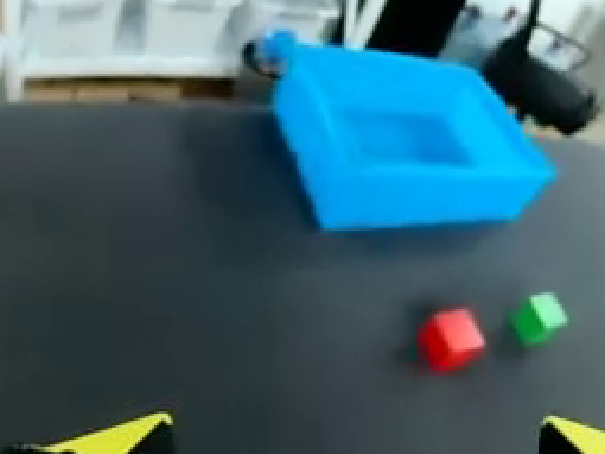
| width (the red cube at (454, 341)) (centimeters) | 4.2 |
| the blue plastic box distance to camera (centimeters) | 51.1 |
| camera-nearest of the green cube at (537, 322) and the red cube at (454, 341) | red cube |
